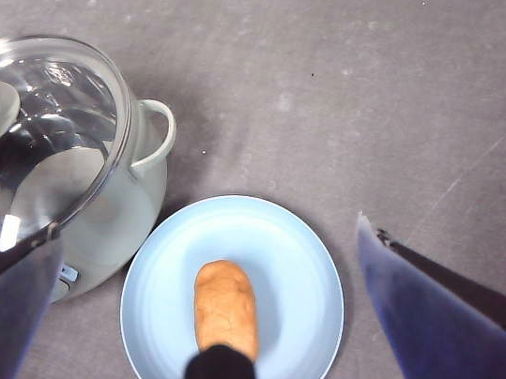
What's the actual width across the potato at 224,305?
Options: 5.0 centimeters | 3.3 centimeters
5.0 centimeters
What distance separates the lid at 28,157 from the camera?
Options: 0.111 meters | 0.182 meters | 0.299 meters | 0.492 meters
0.492 meters
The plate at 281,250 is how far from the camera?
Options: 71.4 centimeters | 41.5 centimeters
41.5 centimeters
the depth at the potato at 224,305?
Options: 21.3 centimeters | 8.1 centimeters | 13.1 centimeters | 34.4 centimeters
34.4 centimeters
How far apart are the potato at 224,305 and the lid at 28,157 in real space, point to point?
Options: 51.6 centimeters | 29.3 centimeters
29.3 centimeters
